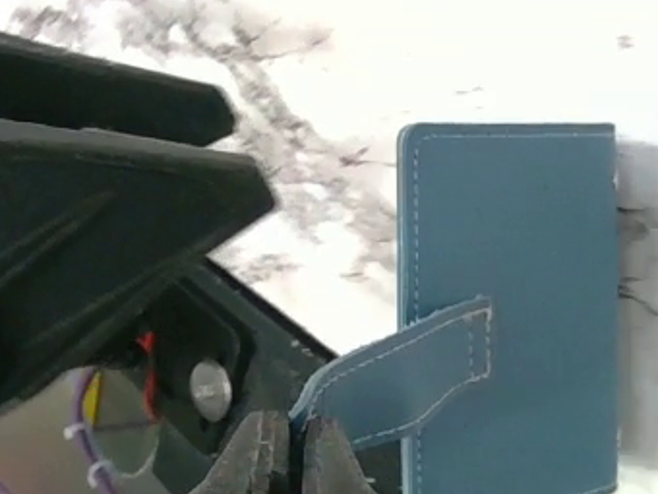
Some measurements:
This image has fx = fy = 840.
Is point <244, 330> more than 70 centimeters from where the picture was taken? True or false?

false

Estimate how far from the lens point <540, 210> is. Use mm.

The depth is 219 millimeters.

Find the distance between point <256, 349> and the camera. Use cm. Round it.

It's roughly 38 centimeters from the lens.

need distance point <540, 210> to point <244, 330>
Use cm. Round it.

About 20 centimeters apart.

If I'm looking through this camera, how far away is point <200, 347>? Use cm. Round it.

Close to 41 centimeters.

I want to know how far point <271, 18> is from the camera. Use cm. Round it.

Around 37 centimeters.

